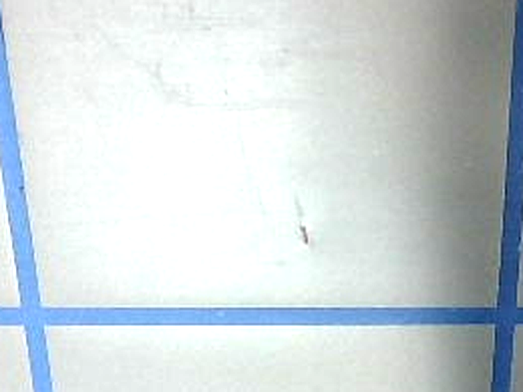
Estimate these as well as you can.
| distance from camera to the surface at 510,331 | 0.47 m |
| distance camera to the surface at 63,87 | 0.45 m |
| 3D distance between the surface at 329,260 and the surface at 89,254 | 0.12 m |
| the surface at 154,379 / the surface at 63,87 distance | 0.15 m |
